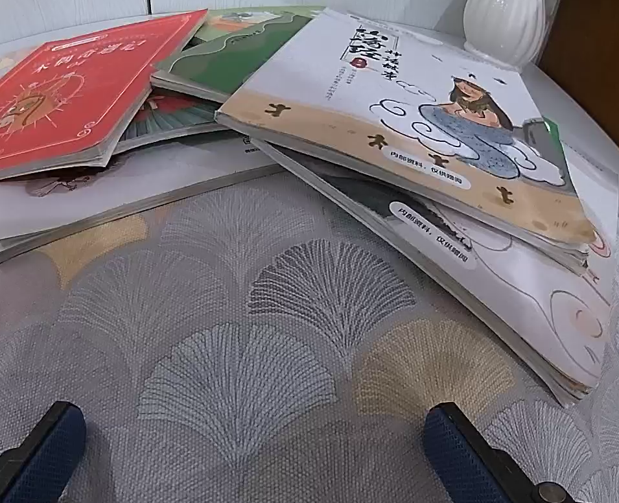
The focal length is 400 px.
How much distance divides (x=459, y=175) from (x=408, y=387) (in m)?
0.090

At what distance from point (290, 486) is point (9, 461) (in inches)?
2.82

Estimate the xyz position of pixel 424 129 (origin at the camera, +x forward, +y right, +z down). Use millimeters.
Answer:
(179, 55, -58)

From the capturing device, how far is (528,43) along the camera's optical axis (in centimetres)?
34.5

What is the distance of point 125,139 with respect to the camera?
6.35 inches

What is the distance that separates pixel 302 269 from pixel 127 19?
16.61 inches

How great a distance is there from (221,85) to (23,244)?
115 millimetres

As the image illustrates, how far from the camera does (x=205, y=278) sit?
0.442ft

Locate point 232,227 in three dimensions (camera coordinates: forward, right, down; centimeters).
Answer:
(15.2, -2.9, -0.9)

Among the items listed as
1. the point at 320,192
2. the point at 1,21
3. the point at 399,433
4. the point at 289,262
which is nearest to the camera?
the point at 399,433

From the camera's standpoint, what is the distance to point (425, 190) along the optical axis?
0.151 m

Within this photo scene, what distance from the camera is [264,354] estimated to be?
119 millimetres

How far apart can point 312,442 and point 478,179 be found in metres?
0.124

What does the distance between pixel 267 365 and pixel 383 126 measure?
0.114 meters

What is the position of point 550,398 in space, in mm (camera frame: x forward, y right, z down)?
(119, 89, 49)

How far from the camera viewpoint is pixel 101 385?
10.5 cm

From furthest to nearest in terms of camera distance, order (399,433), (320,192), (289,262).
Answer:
(320,192) > (289,262) > (399,433)

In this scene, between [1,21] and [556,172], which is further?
[1,21]

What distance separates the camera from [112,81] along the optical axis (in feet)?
0.635

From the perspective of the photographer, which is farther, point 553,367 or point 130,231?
point 130,231

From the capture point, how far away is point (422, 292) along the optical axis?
0.142m

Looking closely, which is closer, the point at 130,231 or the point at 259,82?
the point at 130,231

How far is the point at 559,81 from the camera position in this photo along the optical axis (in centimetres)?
42.3
